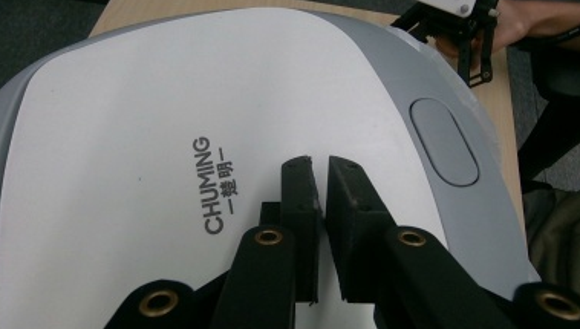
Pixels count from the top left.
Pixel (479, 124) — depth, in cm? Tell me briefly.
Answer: It's roughly 14.8 cm from the lens.
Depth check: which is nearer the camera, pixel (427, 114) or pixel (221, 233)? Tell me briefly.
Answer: It looks like pixel (221, 233) is nearer.
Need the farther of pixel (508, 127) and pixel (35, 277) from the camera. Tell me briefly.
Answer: Probably pixel (508, 127).
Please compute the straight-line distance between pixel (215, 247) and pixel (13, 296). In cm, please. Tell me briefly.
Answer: I'd say 5.6 cm.
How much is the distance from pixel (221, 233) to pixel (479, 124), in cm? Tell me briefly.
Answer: Just about 12.4 cm.
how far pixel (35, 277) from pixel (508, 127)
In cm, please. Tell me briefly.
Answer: 49.5 cm or so.
